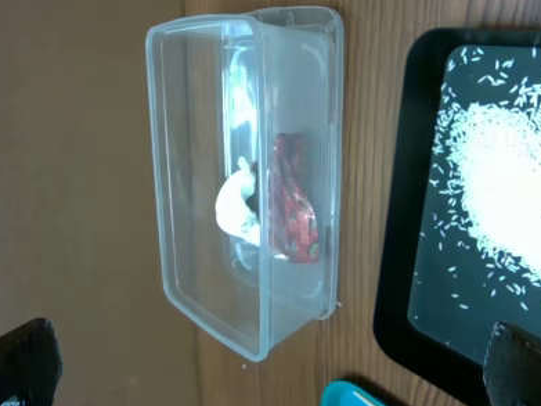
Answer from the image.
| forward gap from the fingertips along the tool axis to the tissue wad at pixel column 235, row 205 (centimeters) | 40 |
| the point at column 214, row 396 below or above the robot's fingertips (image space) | below |
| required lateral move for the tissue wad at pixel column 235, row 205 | left |
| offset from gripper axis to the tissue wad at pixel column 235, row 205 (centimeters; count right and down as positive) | [-4, 18] |
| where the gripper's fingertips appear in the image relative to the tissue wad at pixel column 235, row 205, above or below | below |
